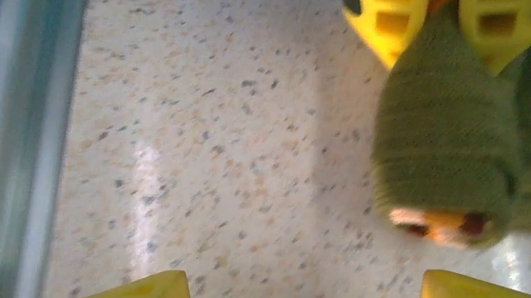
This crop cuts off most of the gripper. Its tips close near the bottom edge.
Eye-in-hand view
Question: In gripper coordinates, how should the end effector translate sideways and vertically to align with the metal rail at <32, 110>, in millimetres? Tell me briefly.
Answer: It's 106 mm to the left and 23 mm up.

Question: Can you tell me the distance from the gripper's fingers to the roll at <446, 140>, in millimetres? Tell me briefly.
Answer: approx 51 mm

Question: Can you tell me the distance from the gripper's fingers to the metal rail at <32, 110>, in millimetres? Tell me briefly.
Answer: approx 127 mm

